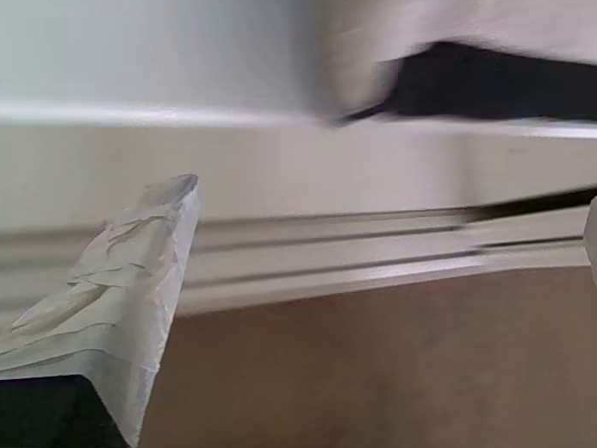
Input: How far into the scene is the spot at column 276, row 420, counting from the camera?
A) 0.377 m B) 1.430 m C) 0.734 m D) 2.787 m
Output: C
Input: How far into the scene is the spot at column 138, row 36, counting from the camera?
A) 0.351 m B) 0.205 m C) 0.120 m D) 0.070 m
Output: B
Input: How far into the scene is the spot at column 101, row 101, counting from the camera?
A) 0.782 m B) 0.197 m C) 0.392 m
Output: B
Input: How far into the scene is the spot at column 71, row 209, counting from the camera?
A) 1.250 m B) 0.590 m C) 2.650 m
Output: B
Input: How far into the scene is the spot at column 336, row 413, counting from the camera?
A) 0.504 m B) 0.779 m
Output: B
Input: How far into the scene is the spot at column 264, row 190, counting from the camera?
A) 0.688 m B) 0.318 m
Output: A
